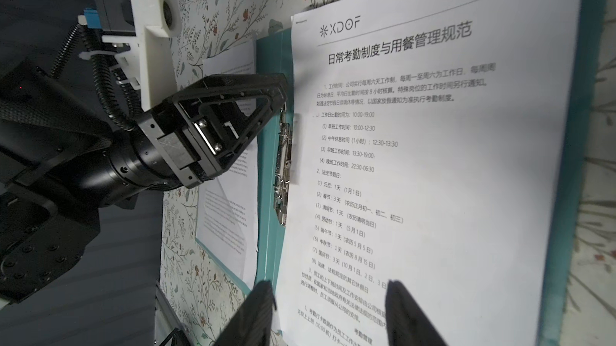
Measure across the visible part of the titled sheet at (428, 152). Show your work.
Actual size ~ 20.2 cm
Edges: (293, 144), (559, 160)
Size in the image = sqrt((559 - 293)**2 + (160 - 144)**2) = 266 px
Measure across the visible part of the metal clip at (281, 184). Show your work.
Actual size ~ 10.1 cm
Edges: (279, 222), (286, 122)
Size in the image = sqrt((286 - 279)**2 + (222 - 122)**2) = 100 px
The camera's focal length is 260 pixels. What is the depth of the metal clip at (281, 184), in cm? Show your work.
Distance from the camera = focal length * actual size / size in the image = 260 * 10.1 / 100 = 26.3 cm
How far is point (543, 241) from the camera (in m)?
0.122
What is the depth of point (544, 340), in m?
0.125
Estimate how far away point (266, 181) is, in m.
0.309
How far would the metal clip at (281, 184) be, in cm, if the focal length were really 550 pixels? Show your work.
Distance from the camera = focal length * actual size / size in the image = 550 * 10.1 / 100 = 55.5 cm
